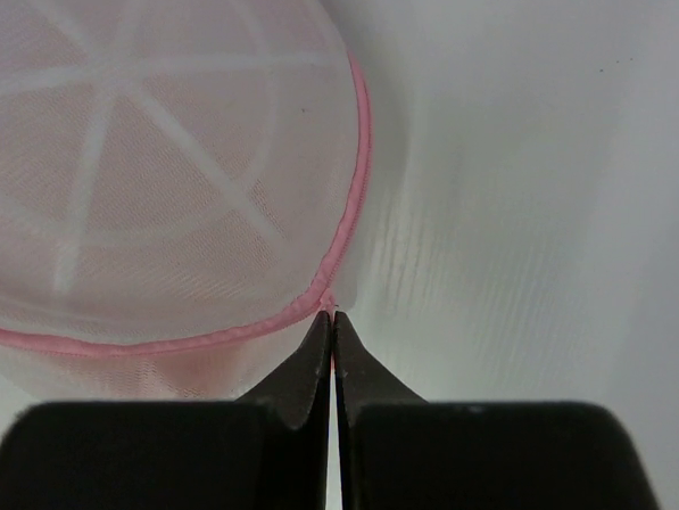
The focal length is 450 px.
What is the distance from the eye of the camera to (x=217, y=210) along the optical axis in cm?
20.6

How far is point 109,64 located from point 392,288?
164mm

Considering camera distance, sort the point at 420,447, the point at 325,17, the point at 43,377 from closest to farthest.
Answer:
1. the point at 420,447
2. the point at 325,17
3. the point at 43,377

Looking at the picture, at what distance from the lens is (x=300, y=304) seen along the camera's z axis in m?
0.21

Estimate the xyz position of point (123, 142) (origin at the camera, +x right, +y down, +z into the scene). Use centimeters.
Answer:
(-9.7, -5.0, 19.9)

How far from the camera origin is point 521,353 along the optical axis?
0.740 ft

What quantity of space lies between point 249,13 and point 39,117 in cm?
10.6

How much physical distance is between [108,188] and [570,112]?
0.702 ft

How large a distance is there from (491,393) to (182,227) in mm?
176

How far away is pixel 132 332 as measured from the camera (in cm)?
21.2

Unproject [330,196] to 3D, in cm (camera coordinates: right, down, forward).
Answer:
(-0.4, -2.7, 20.6)

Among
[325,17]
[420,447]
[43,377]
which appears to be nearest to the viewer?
[420,447]

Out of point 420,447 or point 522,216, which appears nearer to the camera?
point 420,447

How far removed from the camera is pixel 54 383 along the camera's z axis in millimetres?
217

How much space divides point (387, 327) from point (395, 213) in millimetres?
57

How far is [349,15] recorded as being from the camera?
0.638 feet

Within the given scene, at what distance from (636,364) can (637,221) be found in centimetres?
7.5

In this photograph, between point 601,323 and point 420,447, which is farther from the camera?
point 601,323

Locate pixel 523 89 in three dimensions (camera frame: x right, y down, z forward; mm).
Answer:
(83, -75, 201)

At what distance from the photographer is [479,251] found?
21.5 centimetres

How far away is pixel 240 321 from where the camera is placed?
213 mm

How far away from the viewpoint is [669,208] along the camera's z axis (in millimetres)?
211
